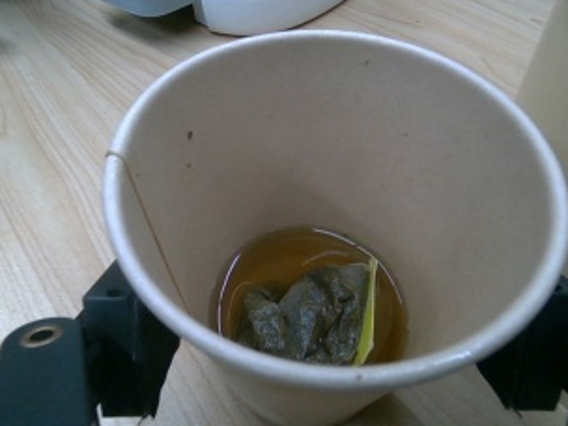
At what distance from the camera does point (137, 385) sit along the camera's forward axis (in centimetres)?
7.0

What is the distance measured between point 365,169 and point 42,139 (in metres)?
0.16

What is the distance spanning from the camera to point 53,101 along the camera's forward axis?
0.21 meters

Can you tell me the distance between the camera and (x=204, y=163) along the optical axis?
9.2 centimetres

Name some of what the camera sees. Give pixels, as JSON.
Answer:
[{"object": "soaked dark tea bag", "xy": [305, 316]}]

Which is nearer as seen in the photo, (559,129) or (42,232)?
(559,129)

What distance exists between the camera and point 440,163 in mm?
89

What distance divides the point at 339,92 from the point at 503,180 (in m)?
0.04

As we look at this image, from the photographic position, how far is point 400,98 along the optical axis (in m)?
0.09

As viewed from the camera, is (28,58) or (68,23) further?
(68,23)

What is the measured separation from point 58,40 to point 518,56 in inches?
10.64

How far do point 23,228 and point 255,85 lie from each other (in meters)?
0.12

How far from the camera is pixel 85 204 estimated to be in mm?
166

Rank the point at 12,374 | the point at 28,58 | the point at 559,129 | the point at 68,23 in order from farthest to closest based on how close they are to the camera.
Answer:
1. the point at 68,23
2. the point at 28,58
3. the point at 559,129
4. the point at 12,374

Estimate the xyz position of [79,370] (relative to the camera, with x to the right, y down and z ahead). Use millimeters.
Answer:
(-29, 22, 56)

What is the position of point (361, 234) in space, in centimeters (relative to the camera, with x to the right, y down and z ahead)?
(2.4, 0.7, 12.8)

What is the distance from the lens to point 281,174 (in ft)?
0.37

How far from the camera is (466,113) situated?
0.08 meters
